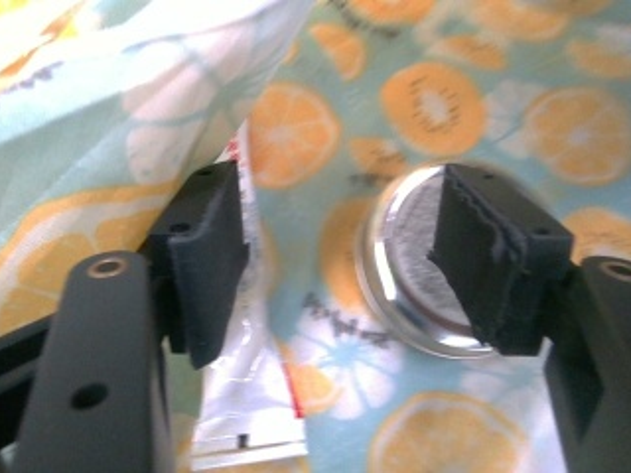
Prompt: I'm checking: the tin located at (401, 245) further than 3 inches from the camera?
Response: Yep

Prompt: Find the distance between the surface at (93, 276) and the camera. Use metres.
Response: 0.073 metres

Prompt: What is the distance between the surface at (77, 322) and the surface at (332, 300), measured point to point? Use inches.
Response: 4.0 inches

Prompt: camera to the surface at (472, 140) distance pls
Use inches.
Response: 7.3 inches

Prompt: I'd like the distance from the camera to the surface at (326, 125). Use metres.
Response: 0.181 metres

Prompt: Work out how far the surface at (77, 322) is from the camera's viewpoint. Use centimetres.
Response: 6.3 centimetres

